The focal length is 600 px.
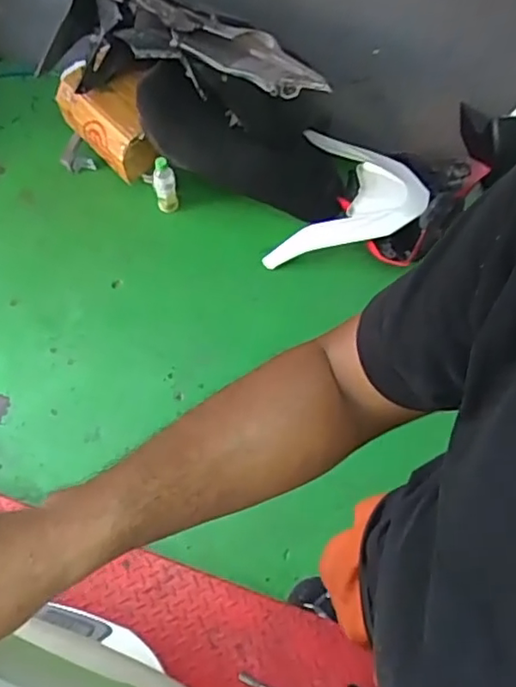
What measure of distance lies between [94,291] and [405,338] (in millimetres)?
1381

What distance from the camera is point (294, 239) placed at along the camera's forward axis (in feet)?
5.108

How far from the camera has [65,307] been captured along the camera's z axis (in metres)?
1.593

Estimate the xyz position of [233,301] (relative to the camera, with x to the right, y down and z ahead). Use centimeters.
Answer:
(-7.0, -11.6, 167.2)

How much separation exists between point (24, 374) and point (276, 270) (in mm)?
730

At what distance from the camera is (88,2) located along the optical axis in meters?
1.547

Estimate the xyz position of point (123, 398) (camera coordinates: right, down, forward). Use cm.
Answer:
(-34.4, 14.2, 152.2)

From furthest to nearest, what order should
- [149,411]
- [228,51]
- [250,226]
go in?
[250,226], [149,411], [228,51]

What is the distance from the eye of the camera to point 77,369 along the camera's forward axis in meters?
1.544

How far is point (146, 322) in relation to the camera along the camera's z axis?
1.612 meters

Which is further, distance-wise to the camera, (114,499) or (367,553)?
(367,553)

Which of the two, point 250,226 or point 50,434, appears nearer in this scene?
point 50,434

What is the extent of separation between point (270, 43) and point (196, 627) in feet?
4.070

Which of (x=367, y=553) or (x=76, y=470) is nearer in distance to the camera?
(x=367, y=553)

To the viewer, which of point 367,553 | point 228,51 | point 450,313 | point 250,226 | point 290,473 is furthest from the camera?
point 250,226

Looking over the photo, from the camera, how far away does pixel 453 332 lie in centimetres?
32.3

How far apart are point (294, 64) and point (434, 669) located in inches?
49.66

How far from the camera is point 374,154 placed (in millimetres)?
1636

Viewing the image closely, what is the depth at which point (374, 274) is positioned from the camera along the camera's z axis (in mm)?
1683

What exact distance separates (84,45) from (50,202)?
1.376 feet

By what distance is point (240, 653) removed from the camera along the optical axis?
1142 mm

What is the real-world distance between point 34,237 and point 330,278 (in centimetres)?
82.9

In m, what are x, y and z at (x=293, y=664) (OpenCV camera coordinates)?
(0.067, 0.613, 1.137)
